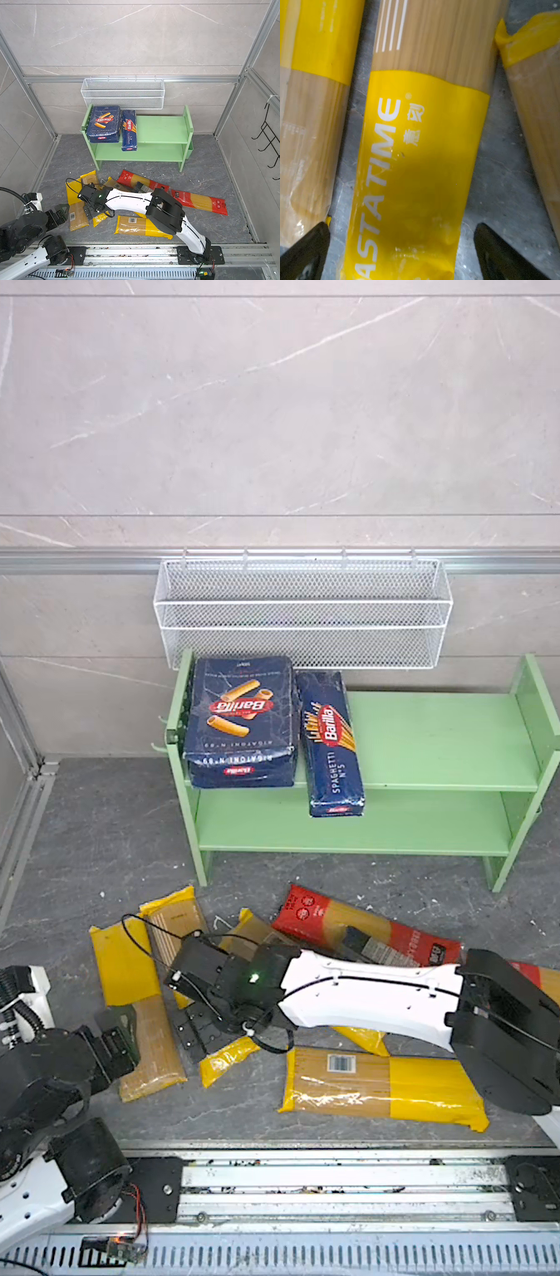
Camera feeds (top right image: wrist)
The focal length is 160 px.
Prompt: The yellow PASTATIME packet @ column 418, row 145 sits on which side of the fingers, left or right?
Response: Right.

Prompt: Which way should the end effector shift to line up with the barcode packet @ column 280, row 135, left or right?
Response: Left.

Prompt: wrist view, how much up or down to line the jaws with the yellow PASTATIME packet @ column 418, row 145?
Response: 43 mm up.

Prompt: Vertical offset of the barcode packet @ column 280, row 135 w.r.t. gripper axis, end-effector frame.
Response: 41 mm up.

